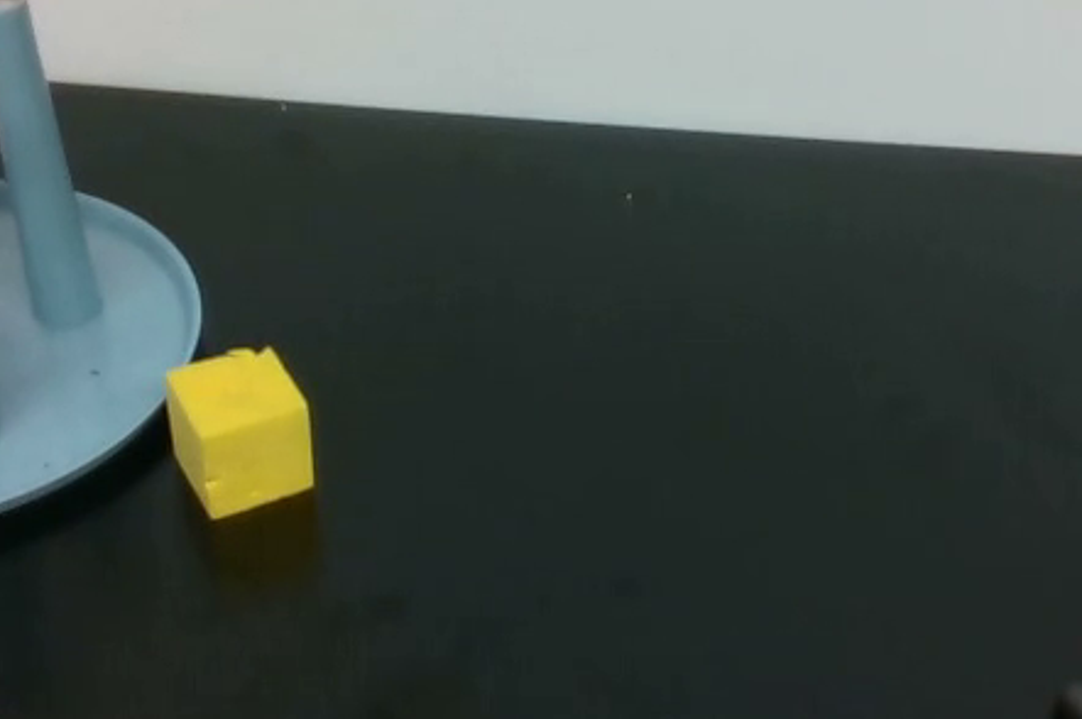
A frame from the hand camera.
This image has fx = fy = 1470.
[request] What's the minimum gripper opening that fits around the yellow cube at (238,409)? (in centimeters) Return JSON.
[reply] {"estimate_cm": 4.5}
